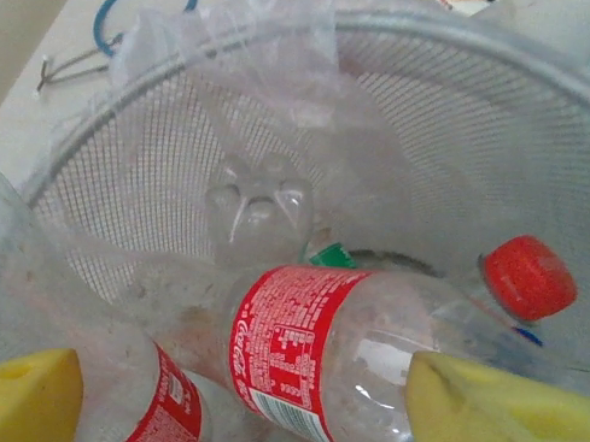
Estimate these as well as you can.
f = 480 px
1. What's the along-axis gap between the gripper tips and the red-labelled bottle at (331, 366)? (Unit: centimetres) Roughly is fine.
Around 3 centimetres
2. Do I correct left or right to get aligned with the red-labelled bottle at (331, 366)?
Right
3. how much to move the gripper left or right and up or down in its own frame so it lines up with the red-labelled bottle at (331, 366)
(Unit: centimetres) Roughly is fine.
Right: 3 centimetres and down: 3 centimetres
